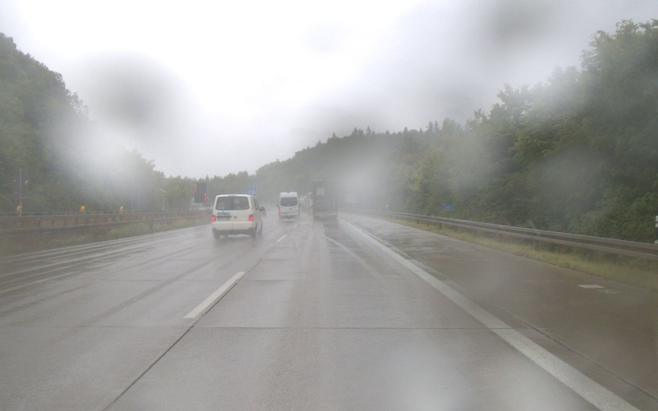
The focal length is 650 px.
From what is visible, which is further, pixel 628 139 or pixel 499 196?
pixel 499 196

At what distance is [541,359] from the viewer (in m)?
6.72

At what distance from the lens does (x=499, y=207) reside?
124 ft

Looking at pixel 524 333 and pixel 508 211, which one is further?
pixel 508 211

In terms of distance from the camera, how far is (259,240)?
2721 centimetres

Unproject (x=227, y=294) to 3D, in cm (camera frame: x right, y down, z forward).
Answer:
(-179, 150, 1160)

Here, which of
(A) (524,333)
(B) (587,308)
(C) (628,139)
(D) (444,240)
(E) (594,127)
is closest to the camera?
(A) (524,333)

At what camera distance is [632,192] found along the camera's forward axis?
23.2 metres

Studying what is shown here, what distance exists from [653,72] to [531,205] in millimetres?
10400

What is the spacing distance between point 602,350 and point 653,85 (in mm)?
18360

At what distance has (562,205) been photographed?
30095 millimetres

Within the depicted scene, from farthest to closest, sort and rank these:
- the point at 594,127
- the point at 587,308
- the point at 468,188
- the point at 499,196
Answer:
1. the point at 468,188
2. the point at 499,196
3. the point at 594,127
4. the point at 587,308

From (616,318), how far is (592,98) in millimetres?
16700

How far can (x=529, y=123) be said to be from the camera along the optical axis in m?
32.6

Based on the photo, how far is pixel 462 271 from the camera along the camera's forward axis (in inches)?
1404

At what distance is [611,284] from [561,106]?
750 inches

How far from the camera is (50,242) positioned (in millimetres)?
25222

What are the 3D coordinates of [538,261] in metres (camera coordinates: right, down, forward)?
(5.63, 1.43, 17.48)

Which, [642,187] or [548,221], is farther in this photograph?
[548,221]

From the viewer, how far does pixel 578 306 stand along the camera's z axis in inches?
394

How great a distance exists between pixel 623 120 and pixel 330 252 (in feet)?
151

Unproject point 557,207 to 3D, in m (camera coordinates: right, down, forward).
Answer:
(10.56, 0.08, 29.92)

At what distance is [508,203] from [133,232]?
2129cm
